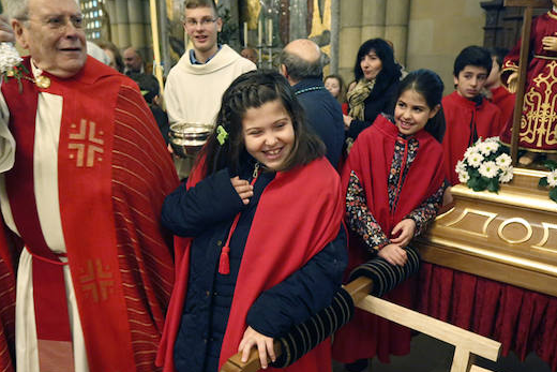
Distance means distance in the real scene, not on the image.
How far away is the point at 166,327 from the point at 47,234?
1.98 feet

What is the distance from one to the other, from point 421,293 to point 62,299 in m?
1.76

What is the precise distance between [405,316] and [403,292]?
77 cm

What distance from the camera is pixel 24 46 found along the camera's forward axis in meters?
1.67

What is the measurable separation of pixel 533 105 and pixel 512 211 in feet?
3.09

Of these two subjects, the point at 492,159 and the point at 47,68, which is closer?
the point at 47,68

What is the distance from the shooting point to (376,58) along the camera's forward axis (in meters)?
3.52

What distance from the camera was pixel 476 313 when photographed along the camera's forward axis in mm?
2158

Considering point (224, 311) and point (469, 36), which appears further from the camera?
point (469, 36)

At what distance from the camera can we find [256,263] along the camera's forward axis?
1.50m

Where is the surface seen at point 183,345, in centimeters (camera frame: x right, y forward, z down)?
(-38, 173, 64)

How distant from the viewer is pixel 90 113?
1737 millimetres

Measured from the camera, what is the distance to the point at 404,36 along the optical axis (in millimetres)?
6000

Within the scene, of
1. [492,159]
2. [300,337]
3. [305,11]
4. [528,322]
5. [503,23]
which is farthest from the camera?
[305,11]

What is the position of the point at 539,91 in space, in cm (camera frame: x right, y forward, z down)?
(166, 279, -59)

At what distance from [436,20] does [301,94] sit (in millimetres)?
4328

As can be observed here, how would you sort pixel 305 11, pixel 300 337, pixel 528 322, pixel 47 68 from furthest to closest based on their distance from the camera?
1. pixel 305 11
2. pixel 528 322
3. pixel 47 68
4. pixel 300 337

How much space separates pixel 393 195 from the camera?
7.17ft

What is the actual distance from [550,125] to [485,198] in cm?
81

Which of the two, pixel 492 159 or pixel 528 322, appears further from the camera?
pixel 492 159

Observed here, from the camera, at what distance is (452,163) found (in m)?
3.66

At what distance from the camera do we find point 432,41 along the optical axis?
578 centimetres

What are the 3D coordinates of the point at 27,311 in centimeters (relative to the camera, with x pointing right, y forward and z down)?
(-104, 180, 52)
